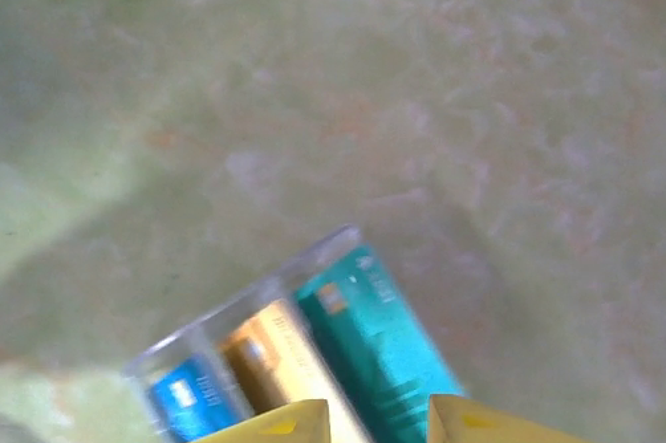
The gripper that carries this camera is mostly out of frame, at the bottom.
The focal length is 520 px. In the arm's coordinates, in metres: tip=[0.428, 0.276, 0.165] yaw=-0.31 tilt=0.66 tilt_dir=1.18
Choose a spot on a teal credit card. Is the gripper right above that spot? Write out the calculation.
Teal credit card: at (370, 337)
Going straight down, the gripper lands at: (362, 378)
Offset right in the image ~ 0.003 m
Offset up in the image ~ 0.015 m
Image right, in the arm's axes = (cos(yaw), sin(yaw)) = (cos(-0.31), sin(-0.31)) = (0.952, -0.305)
Image up, in the arm's axes = (-sin(yaw), cos(yaw)) = (0.305, 0.952)
Move = offset right * image right + offset up * image up = 0.003 * (0.952, -0.305) + 0.015 * (0.305, 0.952) = (0.007, 0.013) m
Target = tip + move = (0.428, 0.276) + (0.007, 0.013) = (0.435, 0.289) m
Distance to move = sqrt(0.007**2 + 0.013**2) = 0.015 m
Lined up (within 0.02 m)? 0.015 < 0.02, so yes
